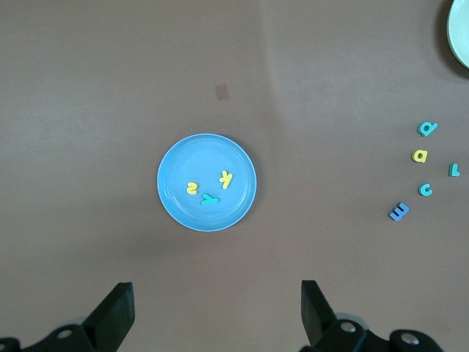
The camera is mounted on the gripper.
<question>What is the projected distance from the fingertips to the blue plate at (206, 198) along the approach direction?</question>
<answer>Still 16.5 in.</answer>
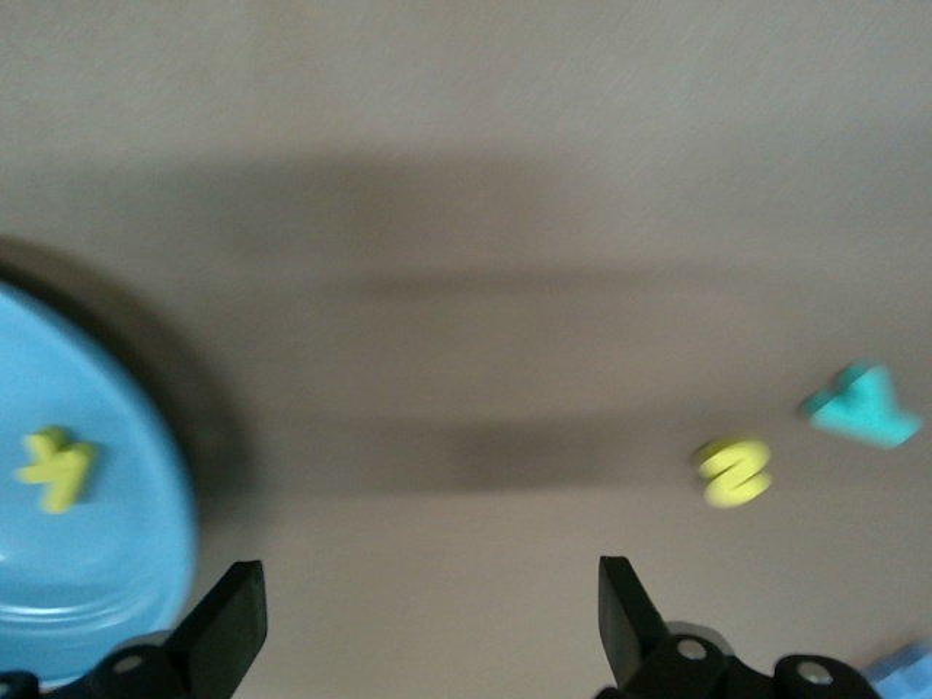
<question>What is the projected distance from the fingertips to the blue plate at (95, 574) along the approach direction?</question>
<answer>Still 3.0 in.</answer>
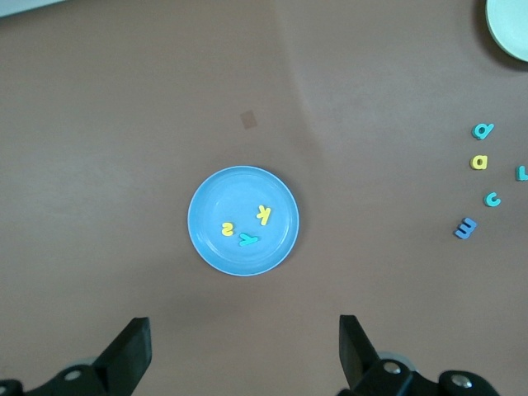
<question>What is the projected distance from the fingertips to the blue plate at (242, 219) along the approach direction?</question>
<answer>Still 16.6 in.</answer>
